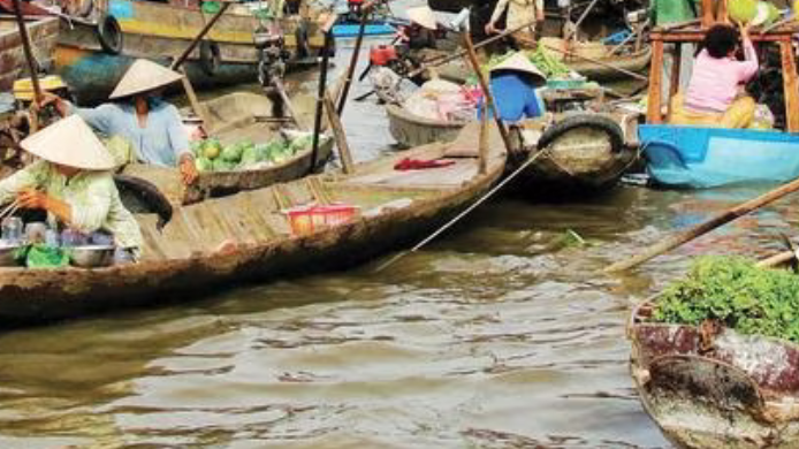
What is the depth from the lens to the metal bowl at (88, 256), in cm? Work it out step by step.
Edges: (67, 256), (114, 256)
Real size across the view ~ 20.9 cm
Size in pixels = 114 - 67 = 47 px
Focal length ~ 1420 px
Depth = focal length * real size / size in pixels = 1420 * 20.9 / 47 = 631.4 cm
